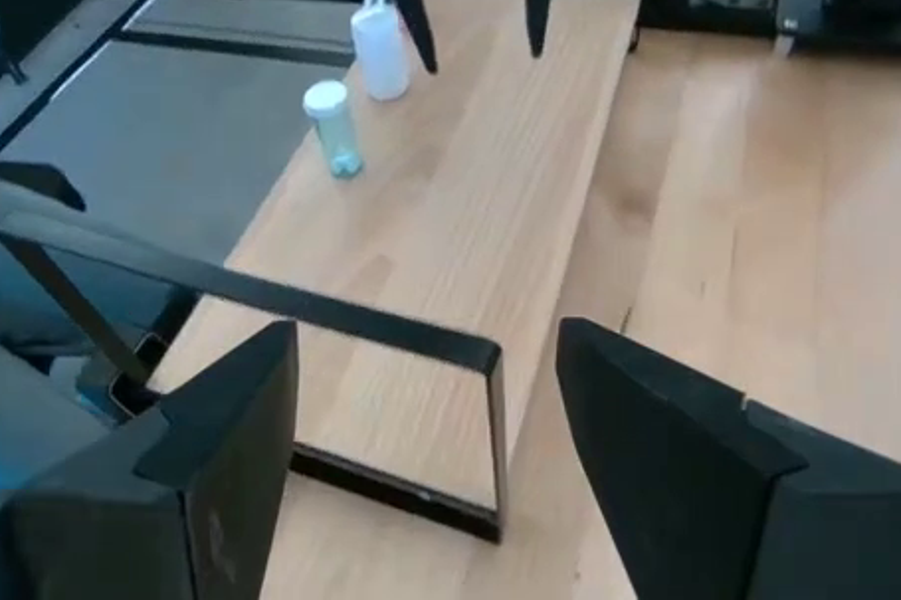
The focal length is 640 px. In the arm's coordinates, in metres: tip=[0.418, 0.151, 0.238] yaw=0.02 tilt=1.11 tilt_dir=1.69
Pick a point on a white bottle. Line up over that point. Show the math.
White bottle: at (381, 48)
Spot straight below the gripper: below the image
Gap right in the image ≈ -0.040 m
Gap up in the image ≈ 0.337 m
Image right, in the arm's axes = (cos(yaw), sin(yaw)) = (cos(0.02), sin(0.02)) = (1.000, 0.020)
Image up, in the arm's axes = (-sin(yaw), cos(yaw)) = (-0.020, 1.000)
Move = gap right · image right + gap up · image up = -0.040 · (1.000, 0.020) + 0.337 · (-0.020, 1.000) = (-0.047, 0.336) m
Goal = tip + move = (0.418, 0.151) + (-0.047, 0.336) = (0.371, 0.487) m
Length of the move = √((-0.047)² + 0.336²) = 0.339 m
Lined up already (within 0.02 m)? 0.339 ≥ 0.02, so no
